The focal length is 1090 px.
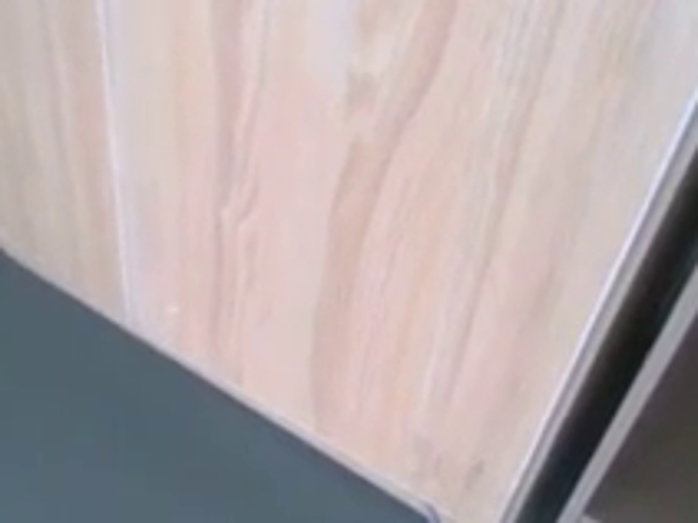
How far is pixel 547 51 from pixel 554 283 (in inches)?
7.08

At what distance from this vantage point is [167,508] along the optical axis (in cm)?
110.8

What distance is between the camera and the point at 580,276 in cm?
78.6

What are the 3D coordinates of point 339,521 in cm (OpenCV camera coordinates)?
(-0.9, 27.4, 113.3)

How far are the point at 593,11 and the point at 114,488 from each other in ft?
2.29

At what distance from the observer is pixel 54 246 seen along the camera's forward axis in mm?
1126

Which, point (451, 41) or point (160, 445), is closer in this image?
point (451, 41)

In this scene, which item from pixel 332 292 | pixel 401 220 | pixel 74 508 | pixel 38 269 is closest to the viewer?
pixel 401 220

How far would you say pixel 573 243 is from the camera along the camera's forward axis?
773mm

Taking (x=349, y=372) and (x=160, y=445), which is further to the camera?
(x=160, y=445)

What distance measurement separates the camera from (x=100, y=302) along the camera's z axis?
3.754 ft

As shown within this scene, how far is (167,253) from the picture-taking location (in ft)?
3.35

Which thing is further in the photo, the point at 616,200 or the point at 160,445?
the point at 160,445

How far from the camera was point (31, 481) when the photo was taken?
1103 millimetres

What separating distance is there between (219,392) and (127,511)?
7.10 inches

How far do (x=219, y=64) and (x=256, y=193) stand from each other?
0.382ft

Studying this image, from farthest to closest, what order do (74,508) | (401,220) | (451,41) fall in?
(74,508) → (401,220) → (451,41)

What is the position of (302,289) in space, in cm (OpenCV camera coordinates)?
(-4.0, 2.8, 95.6)

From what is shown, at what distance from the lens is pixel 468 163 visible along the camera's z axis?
77.5cm

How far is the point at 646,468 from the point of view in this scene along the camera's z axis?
107.3 cm

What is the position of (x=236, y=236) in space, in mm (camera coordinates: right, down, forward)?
(-97, -18, 956)

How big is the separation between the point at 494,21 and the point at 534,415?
342mm

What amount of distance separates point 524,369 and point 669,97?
273mm
